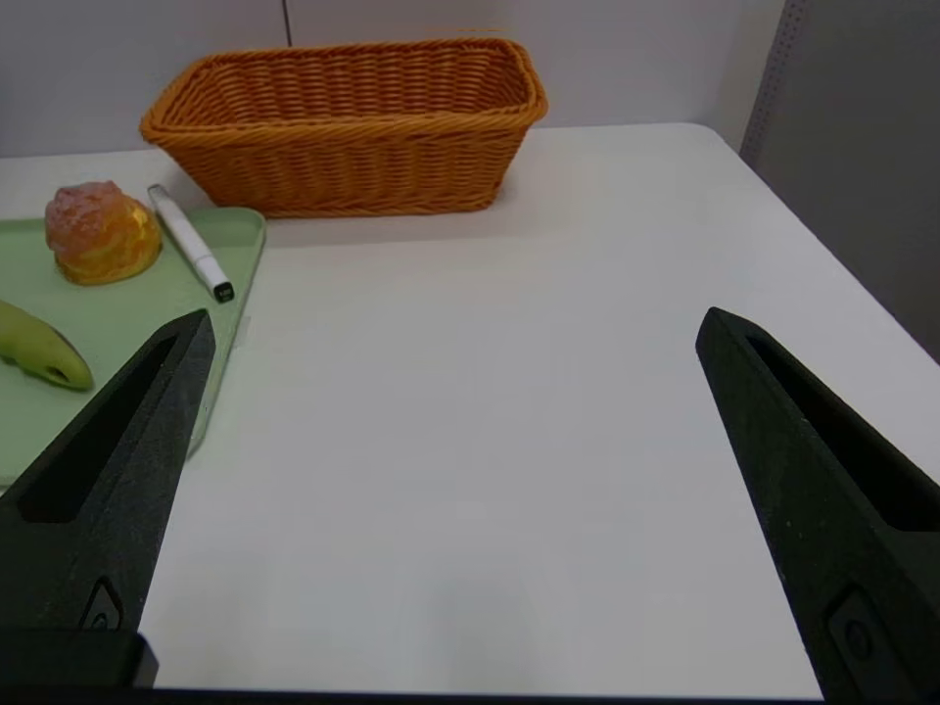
<question>The orange basket — depth? No need to be exact.</question>
<answer>~17 inches</answer>
<question>The green-handled brush — depth? No need to be exact.</question>
<answer>~15 inches</answer>
<question>The white marker — depth? No need to be exact.</question>
<answer>~18 inches</answer>
<question>The pinkish-tan bun — depth? No need to be exact.</question>
<answer>~17 inches</answer>
